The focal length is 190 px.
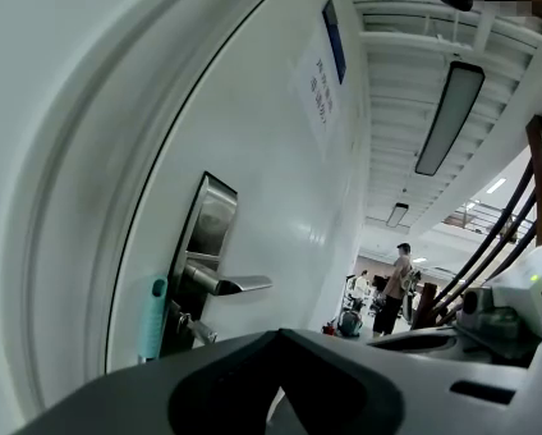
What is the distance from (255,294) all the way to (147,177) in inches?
13.08

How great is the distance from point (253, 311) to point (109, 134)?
42.4 cm

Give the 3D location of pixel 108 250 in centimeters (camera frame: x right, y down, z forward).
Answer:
(-15.6, 2.8, 15.3)

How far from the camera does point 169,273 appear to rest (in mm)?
218

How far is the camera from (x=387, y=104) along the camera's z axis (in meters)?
1.460

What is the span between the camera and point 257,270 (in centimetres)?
40.5

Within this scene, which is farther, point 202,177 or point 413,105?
point 413,105

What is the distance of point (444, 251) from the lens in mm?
4377

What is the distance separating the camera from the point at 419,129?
153.7cm

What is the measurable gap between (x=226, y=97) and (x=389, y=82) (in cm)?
169.9

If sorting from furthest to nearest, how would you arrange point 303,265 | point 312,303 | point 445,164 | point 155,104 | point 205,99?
point 445,164 → point 312,303 → point 303,265 → point 205,99 → point 155,104

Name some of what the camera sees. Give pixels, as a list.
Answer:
- person (395, 287)

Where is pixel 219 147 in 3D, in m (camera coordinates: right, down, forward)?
(-0.069, -0.094, 0.251)

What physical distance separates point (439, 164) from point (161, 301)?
2132mm

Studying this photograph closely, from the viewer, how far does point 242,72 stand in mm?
247

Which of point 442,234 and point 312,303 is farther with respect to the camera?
point 442,234

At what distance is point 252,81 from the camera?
0.884 ft

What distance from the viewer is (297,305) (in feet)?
2.444
